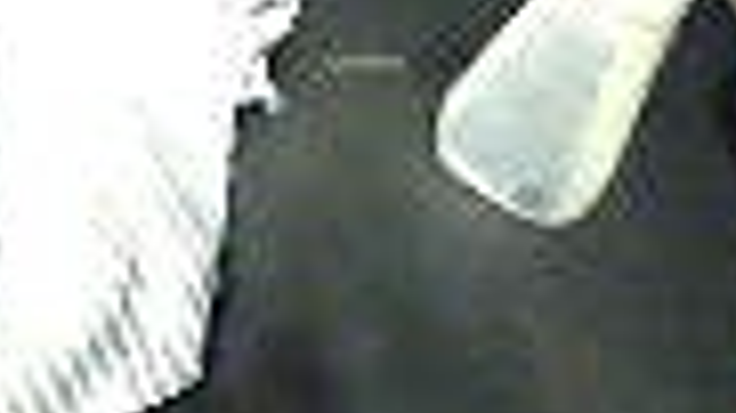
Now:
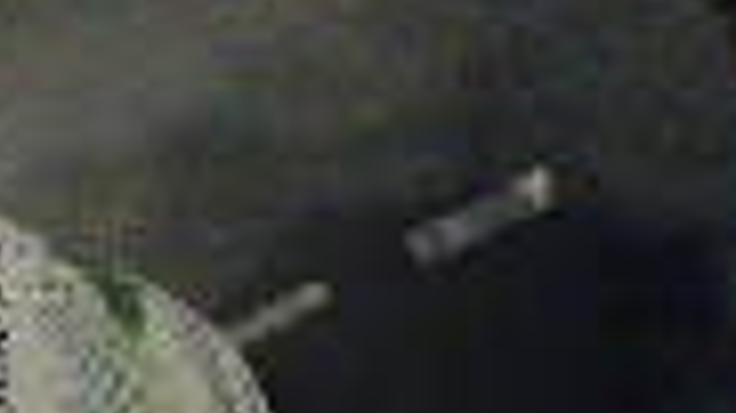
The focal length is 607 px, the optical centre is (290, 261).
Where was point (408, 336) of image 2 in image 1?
hidden
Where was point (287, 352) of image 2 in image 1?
hidden
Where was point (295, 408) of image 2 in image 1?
hidden
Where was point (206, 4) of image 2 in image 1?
out of view
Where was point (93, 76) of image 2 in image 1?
out of view
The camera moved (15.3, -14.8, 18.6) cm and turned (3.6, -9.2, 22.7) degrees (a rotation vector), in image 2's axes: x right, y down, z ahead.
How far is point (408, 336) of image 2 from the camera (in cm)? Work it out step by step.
In image 1: hidden, so can't triangulate
Estimated depth ≈ 15.7 cm
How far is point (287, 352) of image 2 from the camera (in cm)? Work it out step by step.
In image 1: hidden, so can't triangulate
Estimated depth ≈ 16.5 cm
